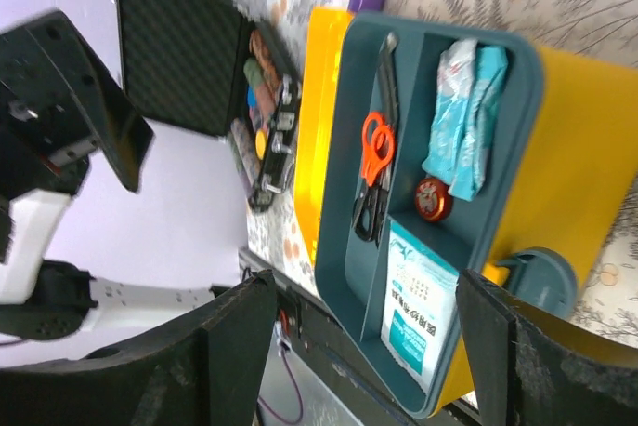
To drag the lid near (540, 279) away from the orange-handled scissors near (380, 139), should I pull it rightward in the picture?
Yes.

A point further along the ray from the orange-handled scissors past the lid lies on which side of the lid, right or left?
Right.

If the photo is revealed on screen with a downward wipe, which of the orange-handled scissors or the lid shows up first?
The orange-handled scissors.

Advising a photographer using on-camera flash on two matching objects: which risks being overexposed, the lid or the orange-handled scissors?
The lid.

